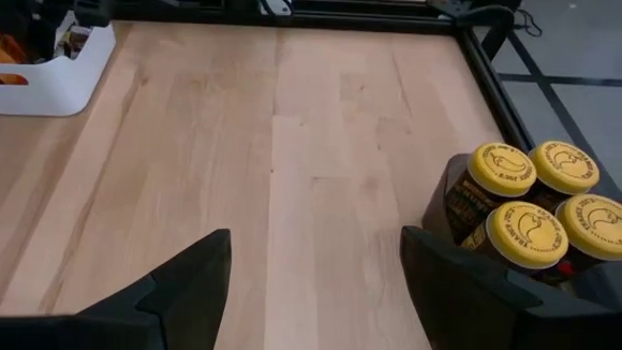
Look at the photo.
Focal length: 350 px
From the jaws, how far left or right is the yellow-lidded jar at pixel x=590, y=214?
right by 0.213 metres
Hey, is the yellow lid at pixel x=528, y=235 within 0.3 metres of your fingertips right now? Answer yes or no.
yes
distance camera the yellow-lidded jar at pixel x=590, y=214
0.250 metres
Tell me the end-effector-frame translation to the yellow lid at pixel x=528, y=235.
right by 0.159 metres, down by 0.061 metres and forward by 0.114 metres
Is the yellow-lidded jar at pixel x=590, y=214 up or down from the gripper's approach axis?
down
